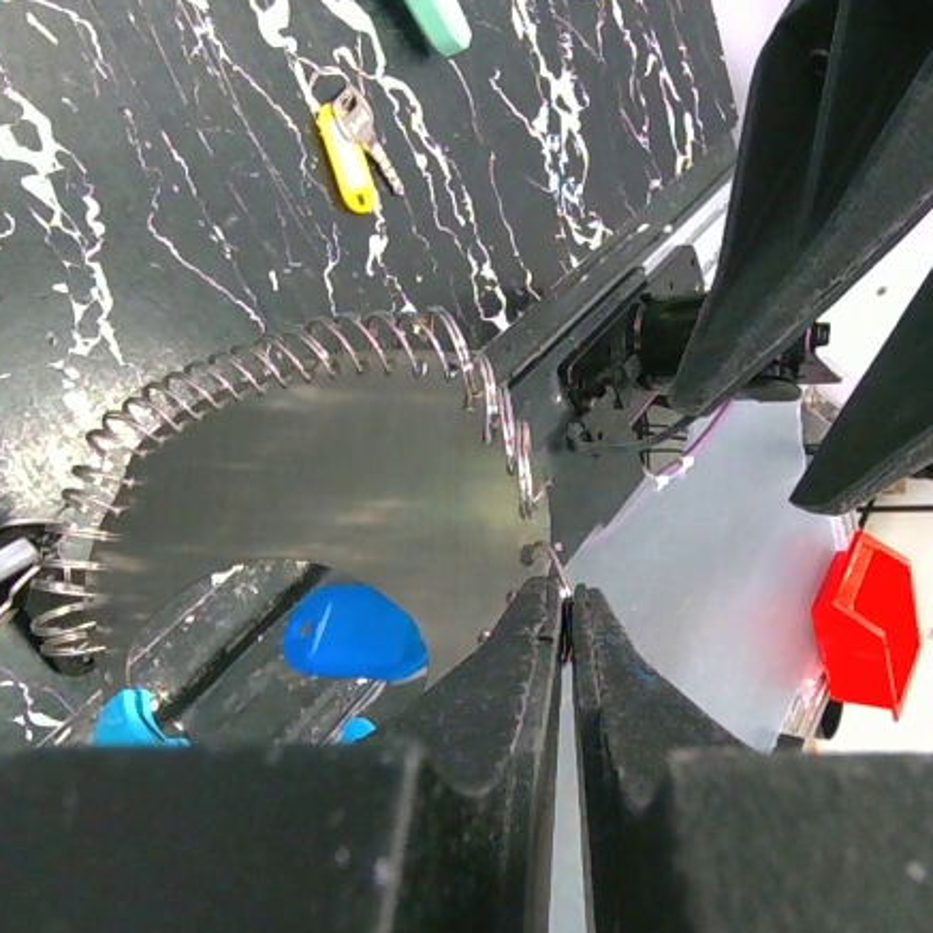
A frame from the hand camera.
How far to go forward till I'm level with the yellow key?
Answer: 11.1 inches
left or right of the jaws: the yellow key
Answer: Left
